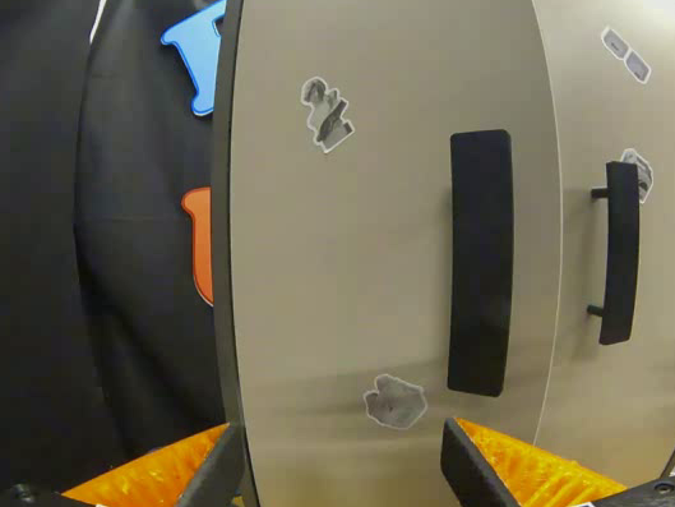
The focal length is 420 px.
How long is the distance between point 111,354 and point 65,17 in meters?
0.923

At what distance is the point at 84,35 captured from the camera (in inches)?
26.83

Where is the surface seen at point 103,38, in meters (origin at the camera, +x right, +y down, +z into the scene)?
(-0.579, -0.589, 0.744)

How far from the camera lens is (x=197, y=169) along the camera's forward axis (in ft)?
2.899

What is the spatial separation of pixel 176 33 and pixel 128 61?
139 mm

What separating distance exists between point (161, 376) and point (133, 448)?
0.975ft

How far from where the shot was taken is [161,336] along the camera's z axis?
0.907 metres

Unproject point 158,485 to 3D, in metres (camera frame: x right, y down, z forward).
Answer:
(-0.044, 0.064, 0.077)

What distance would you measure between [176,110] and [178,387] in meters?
0.768

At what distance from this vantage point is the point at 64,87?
2.216 ft

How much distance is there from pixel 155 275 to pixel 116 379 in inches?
13.44

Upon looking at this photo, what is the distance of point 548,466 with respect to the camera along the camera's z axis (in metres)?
0.085

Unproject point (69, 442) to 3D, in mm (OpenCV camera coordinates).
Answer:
(-636, 503, 707)

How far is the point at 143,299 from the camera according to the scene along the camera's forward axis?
0.883 m

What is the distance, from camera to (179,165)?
869 mm

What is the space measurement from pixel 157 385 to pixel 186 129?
716 millimetres

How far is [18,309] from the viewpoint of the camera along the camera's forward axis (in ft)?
2.071

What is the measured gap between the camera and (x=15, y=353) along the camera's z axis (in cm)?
61.4
